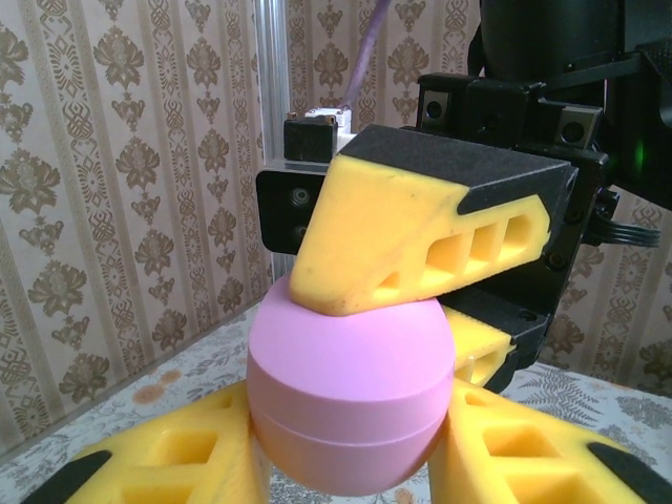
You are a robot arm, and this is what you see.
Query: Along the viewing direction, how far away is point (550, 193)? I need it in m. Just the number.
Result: 0.095
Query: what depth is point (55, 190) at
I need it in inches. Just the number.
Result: 19.3
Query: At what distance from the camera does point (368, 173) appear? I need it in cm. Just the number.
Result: 8.5
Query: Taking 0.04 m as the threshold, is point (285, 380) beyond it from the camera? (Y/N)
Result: Y
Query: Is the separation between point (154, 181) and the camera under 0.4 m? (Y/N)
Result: N
